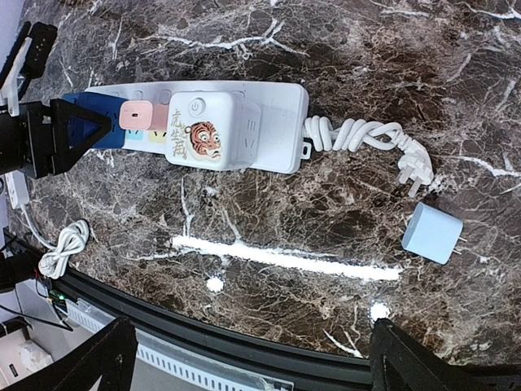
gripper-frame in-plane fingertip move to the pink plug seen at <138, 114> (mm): left 106; up 54
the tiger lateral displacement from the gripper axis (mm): left 35
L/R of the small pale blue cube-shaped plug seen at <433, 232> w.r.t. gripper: right
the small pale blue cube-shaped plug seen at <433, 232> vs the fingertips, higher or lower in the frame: higher
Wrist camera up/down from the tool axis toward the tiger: up
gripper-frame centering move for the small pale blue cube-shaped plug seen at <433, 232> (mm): right 150; down 25
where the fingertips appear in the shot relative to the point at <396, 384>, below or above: above
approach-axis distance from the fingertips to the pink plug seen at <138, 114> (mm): 181
